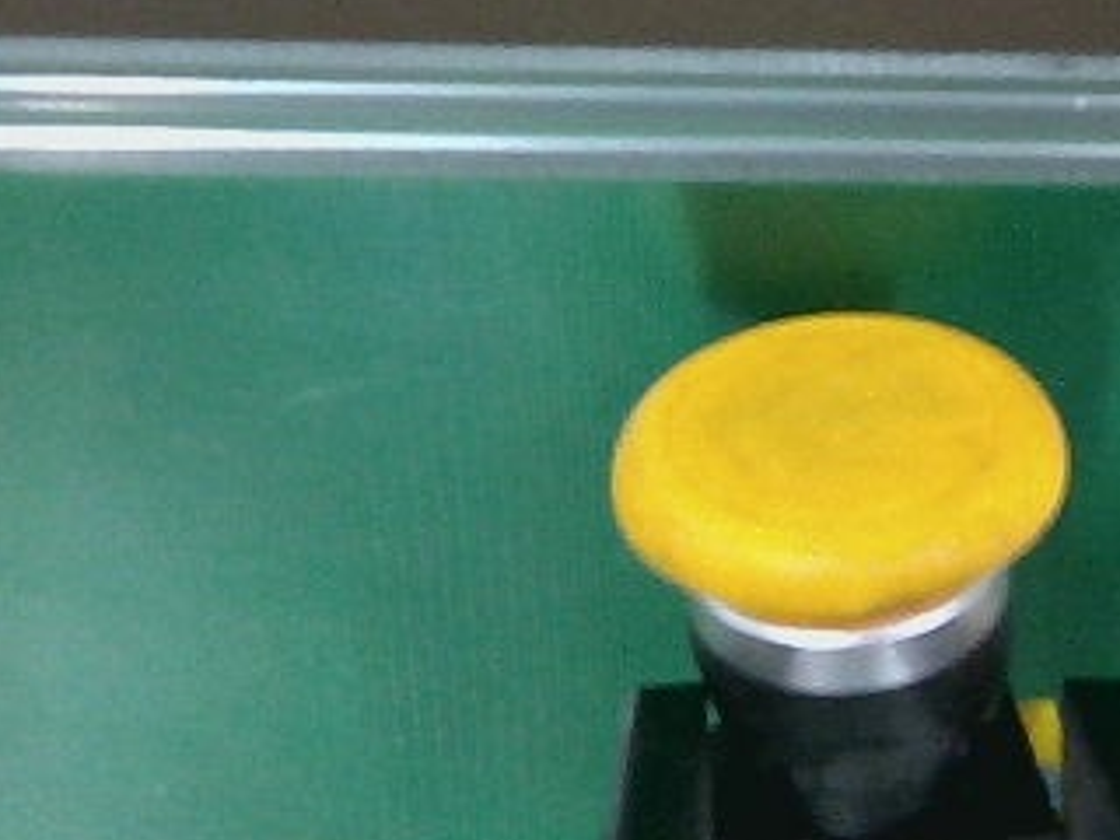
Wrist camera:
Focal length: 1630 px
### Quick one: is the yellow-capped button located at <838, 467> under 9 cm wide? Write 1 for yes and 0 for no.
1

